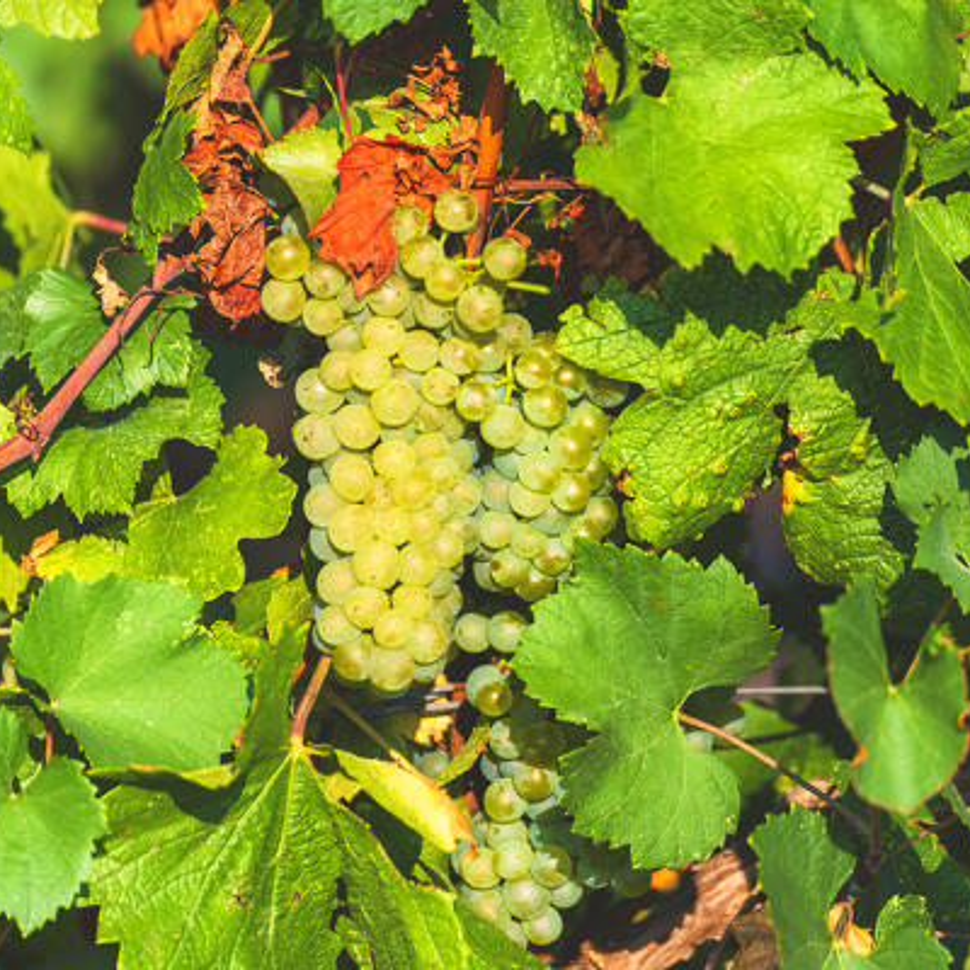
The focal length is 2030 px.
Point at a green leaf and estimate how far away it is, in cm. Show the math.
Location: (648, 704)
Edges: (636, 549), (651, 864)
Size in pixels = sqrt((651 - 636)^2 + (864 - 549)^2) = 315 px
Actual size: about 11.0 cm
Distance from the camera = focal length * actual size / size in pixels = 2030 * 11.0 / 315 = 70.9 cm
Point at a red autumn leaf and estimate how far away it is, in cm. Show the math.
Location: (374, 204)
Edges: (343, 267), (408, 144)
Size in pixels = sqrt((408 - 343)^2 + (267 - 144)^2) = 139 px
Actual size: about 4.9 cm
Distance from the camera = focal length * actual size / size in pixels = 2030 * 4.9 / 139 = 71.6 cm
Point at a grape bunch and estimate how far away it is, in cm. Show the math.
Location: (437, 452)
Edges: (418, 209), (442, 665)
Size in pixels = sqrt((442 - 418)^2 + (665 - 209)^2) = 457 px
Actual size: about 16.2 cm
Distance from the camera = focal length * actual size / size in pixels = 2030 * 16.2 / 457 = 72.0 cm
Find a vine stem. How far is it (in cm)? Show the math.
Location: (782, 769)
Edges: (677, 711), (866, 828)
Size in pixels = sqrt((866 - 677)^2 + (828 - 711)^2) = 222 px
Actual size: about 7.9 cm
Distance from the camera = focal length * actual size / size in pixels = 2030 * 7.9 / 222 = 72.2 cm
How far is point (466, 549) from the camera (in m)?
0.731
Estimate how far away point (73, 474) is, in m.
0.749
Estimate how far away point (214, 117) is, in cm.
72.6
